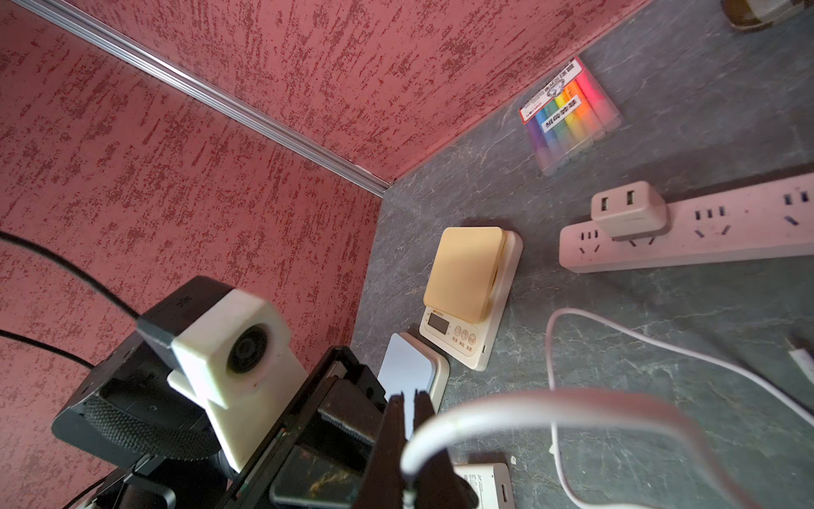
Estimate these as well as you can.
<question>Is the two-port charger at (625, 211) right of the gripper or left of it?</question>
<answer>From what I can see, right.</answer>
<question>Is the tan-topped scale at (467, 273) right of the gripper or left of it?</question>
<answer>From what I can see, right.</answer>
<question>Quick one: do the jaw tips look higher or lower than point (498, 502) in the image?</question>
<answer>In the image, the jaw tips appear higher than point (498, 502).</answer>
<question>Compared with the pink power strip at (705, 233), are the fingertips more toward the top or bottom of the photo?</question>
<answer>The fingertips are closer to the bottom edge than the pink power strip at (705, 233).</answer>
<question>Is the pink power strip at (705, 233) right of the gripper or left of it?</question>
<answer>From what I can see, right.</answer>
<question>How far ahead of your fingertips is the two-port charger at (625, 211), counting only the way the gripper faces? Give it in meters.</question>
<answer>About 0.15 meters.</answer>
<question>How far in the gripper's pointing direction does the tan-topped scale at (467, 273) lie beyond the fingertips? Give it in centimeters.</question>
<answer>Still 28 centimeters.</answer>
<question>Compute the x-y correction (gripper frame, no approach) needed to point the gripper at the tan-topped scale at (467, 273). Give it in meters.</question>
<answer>The gripper should go 0.09 meters to the right and 0.12 meters down.</answer>
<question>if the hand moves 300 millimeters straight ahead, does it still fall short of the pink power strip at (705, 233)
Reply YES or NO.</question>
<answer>NO.</answer>
